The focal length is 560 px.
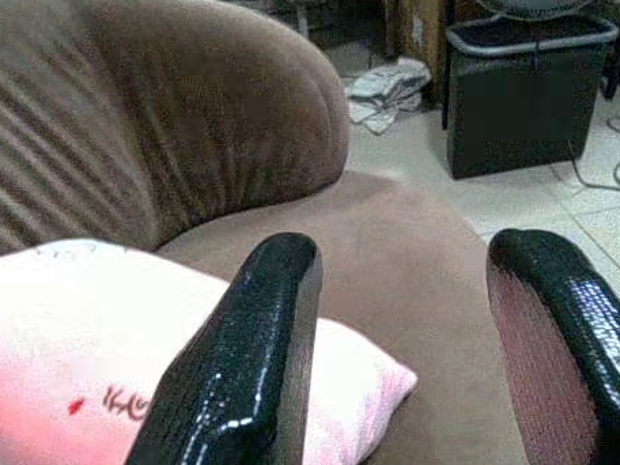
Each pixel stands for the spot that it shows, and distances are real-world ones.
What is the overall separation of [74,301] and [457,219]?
0.508m

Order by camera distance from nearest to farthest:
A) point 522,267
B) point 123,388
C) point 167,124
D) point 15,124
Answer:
point 522,267
point 123,388
point 15,124
point 167,124

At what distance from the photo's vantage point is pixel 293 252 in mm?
93

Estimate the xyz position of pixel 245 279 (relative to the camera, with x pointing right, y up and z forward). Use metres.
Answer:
(-0.009, -0.007, 0.084)

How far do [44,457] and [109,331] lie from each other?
8.8cm

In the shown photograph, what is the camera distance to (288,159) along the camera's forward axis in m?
0.815

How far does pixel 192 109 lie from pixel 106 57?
11.8cm

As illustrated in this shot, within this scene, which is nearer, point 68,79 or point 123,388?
point 123,388

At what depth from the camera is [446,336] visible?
1.908 ft

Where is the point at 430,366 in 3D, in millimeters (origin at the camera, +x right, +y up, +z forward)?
(118, -132, 551)

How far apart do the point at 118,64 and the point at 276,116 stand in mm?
208

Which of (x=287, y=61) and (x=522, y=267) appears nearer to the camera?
(x=522, y=267)

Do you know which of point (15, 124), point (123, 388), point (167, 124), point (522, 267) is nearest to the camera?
point (522, 267)

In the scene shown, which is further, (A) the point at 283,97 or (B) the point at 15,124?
(A) the point at 283,97

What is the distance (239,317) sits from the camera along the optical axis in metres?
0.074

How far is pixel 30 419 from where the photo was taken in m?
0.400

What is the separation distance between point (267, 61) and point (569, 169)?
3.326 feet

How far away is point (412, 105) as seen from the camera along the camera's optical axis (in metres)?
1.749

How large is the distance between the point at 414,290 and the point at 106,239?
1.243 feet

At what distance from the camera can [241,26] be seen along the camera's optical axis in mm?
748

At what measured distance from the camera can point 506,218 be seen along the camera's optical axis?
1316 mm

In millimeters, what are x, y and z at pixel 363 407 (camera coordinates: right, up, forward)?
(40, -128, 418)

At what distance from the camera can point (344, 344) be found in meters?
0.453
